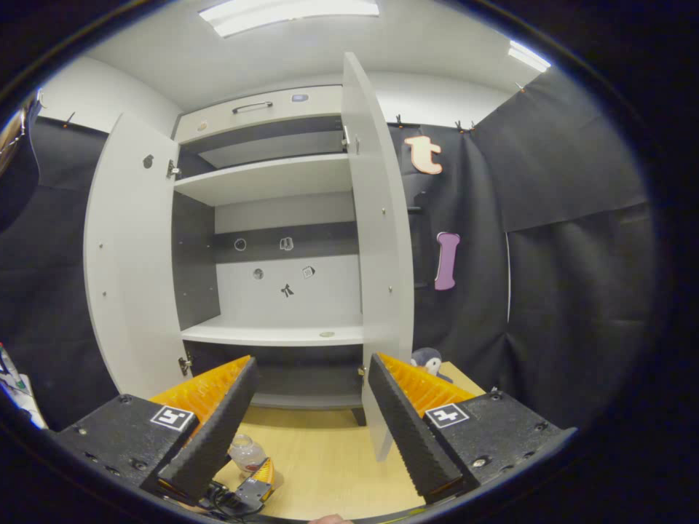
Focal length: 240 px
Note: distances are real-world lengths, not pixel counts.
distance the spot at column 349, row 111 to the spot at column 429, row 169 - 781 millimeters
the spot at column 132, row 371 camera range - 255 millimeters
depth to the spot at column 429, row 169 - 1022 millimeters
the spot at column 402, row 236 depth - 228 millimeters
